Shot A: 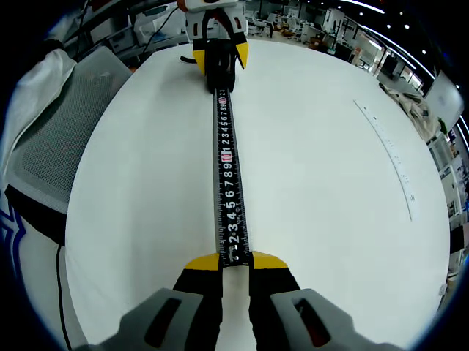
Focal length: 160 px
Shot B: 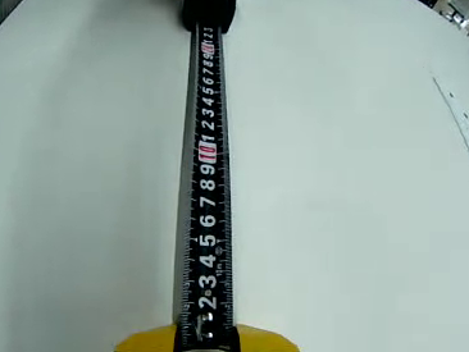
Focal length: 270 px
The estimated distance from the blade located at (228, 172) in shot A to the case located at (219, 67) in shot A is 0.161 m.
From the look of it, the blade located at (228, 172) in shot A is 0.148 m from the camera.
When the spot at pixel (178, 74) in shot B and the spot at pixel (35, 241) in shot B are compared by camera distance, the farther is the spot at pixel (178, 74) in shot B.
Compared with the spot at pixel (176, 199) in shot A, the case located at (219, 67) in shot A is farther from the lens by 0.034 m.
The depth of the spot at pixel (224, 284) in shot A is 0.114 m.
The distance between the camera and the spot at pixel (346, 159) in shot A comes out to 0.176 m.
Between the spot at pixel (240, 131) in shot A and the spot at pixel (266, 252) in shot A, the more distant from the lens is the spot at pixel (240, 131) in shot A.
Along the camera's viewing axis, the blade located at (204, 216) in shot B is 0.134 m out.
